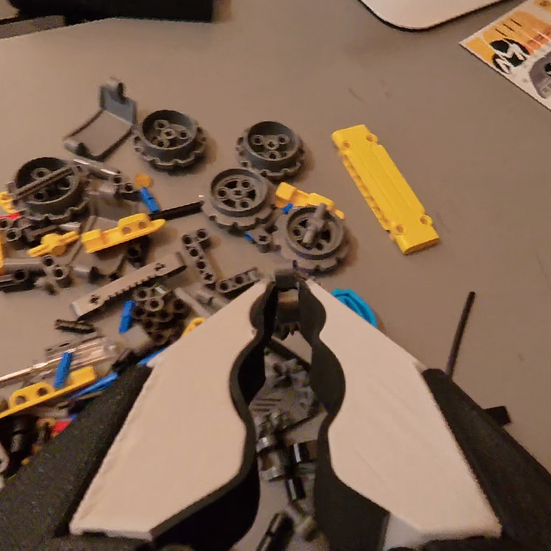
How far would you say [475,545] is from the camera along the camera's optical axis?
0.185 ft

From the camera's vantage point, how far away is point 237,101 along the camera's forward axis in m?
0.288

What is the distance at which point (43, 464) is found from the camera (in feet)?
0.235

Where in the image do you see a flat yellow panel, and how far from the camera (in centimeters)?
(384, 188), 25.1 centimeters

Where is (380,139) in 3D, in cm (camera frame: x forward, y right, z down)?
(28.1, 6.7, -8.3)

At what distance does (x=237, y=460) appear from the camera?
2.79 inches

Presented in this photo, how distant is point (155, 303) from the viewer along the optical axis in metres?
0.206

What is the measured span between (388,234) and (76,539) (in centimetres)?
21.5

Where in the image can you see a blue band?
[357, 303]

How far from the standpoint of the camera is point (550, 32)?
0.355 m

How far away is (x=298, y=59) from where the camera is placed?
313mm

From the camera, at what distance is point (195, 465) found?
71mm

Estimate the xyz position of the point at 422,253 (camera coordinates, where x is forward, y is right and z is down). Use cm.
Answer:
(23.9, 8.2, -1.1)
